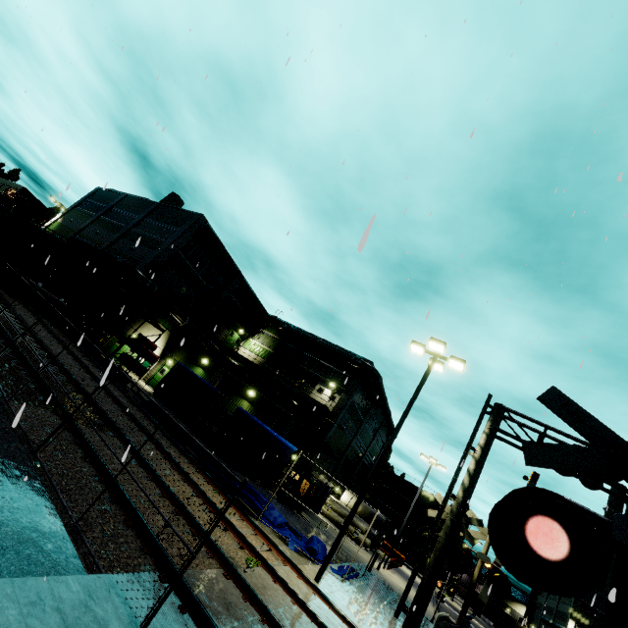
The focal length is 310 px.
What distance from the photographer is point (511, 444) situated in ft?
39.4

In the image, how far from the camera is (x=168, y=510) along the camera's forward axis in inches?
304

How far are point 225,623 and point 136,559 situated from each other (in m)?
1.83

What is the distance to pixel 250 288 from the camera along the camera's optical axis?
1517 inches

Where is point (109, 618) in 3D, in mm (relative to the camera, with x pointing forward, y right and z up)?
(3822, -2490, -3709)

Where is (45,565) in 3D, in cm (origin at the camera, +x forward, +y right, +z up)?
(412, -352, -330)

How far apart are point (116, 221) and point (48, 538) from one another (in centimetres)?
3873

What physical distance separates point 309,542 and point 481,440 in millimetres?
9144

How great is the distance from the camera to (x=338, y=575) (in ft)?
44.5

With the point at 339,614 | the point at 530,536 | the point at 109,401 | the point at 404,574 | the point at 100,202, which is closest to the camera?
the point at 530,536

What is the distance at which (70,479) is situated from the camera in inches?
239

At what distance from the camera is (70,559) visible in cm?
448

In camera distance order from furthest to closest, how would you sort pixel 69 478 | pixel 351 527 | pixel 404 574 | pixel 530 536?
pixel 404 574, pixel 351 527, pixel 69 478, pixel 530 536

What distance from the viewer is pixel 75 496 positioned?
5723 mm

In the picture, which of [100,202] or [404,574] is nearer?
[404,574]

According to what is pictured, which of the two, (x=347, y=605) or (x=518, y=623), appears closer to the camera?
(x=347, y=605)

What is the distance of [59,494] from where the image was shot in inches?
214

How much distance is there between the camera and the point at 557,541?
261 centimetres

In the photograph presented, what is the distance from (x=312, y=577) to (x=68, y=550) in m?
9.14

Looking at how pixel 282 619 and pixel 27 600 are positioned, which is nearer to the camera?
pixel 27 600

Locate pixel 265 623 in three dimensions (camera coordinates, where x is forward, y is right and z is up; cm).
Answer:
(610, -94, -601)

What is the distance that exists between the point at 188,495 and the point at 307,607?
15.1 ft

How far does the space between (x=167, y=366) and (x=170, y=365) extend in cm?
29
